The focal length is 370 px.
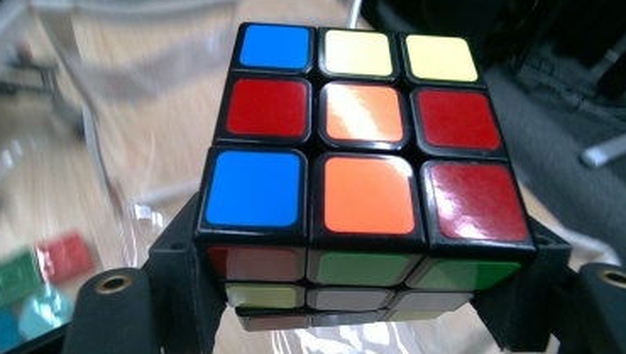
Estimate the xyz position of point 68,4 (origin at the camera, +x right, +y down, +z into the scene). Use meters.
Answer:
(-0.099, -0.070, 0.147)

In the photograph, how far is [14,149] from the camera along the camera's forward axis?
13.54 inches

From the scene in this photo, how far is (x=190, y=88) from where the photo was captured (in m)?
0.427

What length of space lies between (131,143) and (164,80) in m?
0.195

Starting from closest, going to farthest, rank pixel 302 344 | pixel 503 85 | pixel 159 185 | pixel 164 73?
pixel 164 73 → pixel 302 344 → pixel 159 185 → pixel 503 85

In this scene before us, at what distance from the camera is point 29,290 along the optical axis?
255mm

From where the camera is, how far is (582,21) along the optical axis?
1.789 metres

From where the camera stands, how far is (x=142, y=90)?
0.191 metres

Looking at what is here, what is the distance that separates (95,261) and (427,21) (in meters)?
1.699

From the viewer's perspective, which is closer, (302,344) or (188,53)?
(188,53)

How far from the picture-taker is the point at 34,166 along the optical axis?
337mm

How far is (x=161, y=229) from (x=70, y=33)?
0.659 ft

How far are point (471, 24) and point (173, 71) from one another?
1.642m

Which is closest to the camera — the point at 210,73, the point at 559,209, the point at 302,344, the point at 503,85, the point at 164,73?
the point at 164,73

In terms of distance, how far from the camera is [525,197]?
0.411 metres

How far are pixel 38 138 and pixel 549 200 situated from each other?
4.844 ft

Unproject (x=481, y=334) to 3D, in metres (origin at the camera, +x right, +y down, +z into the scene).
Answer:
(0.143, 0.133, 0.310)

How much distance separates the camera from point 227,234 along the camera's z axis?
0.203 feet

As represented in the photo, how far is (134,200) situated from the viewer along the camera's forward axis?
33.1cm

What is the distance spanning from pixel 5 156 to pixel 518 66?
1.748 metres

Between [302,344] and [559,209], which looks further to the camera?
[559,209]

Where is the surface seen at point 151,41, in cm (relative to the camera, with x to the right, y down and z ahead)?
(-20.4, -17.1, 46.3)

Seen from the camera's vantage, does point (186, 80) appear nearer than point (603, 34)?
Yes
